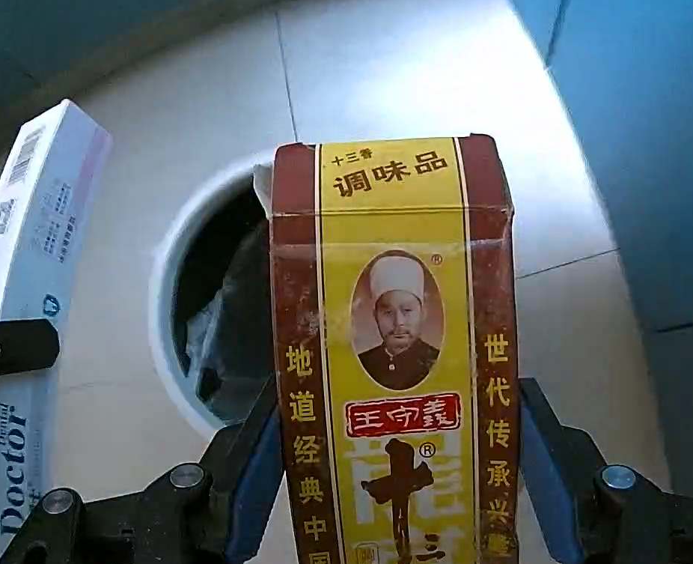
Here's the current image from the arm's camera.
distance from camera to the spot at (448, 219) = 10 centimetres
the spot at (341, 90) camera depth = 54 centimetres
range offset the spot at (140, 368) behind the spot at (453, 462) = 45 centimetres
